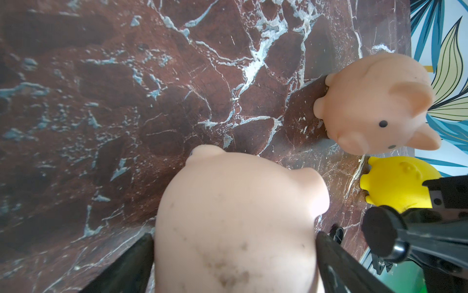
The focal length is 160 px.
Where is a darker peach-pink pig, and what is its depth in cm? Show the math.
Pixel: (375, 106)
Opposite edges: (372, 55), (379, 153)
Span in the image = sqrt((379 - 372)^2 + (153 - 55)^2) = 98 px
Actual span ≈ 10.9 cm
Depth = focal length * actual span / span in the image = 160 * 10.9 / 98 = 17.8 cm
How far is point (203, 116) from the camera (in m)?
0.154
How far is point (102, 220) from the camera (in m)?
0.119
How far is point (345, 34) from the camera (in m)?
0.272
